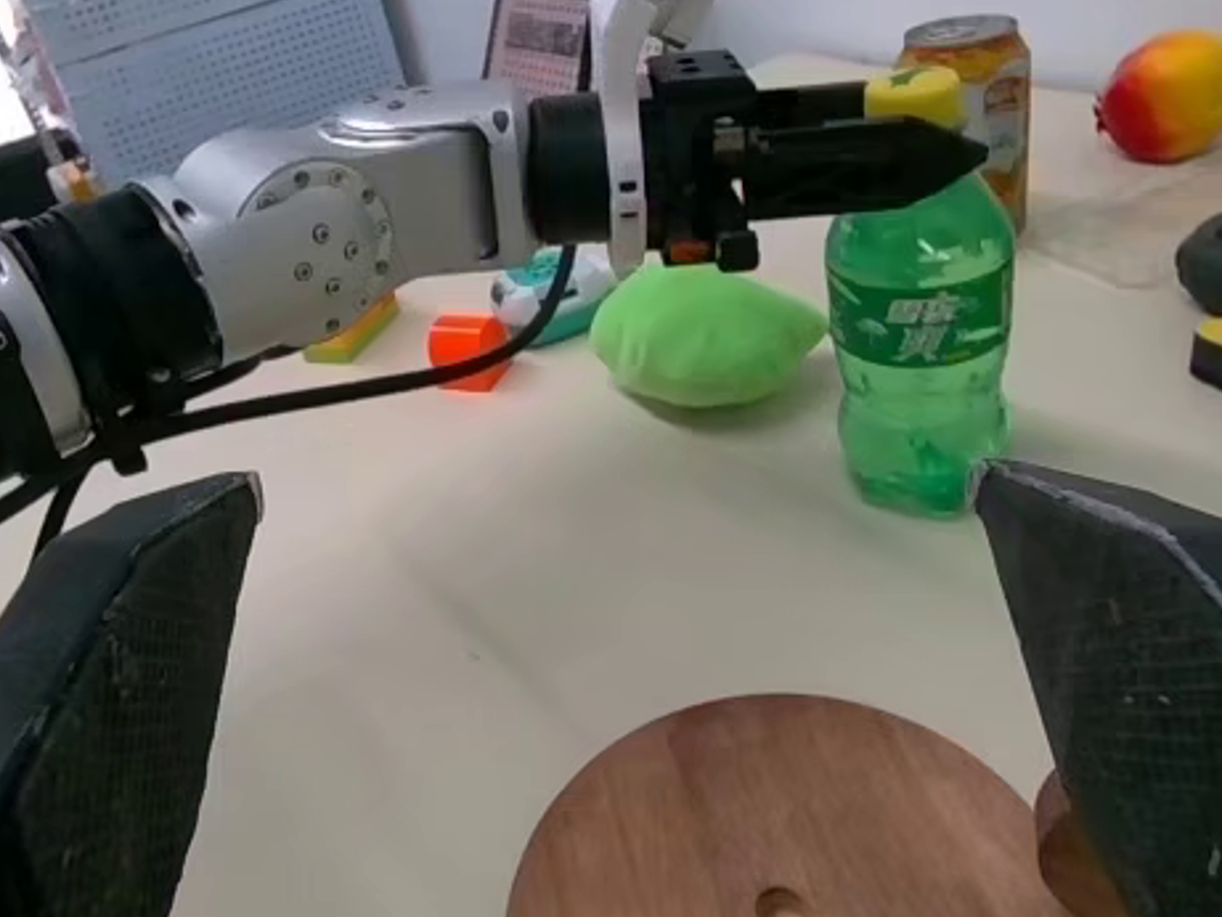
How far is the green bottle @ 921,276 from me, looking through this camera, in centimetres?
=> Roughly 34 centimetres.
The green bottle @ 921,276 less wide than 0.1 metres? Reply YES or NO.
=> YES.
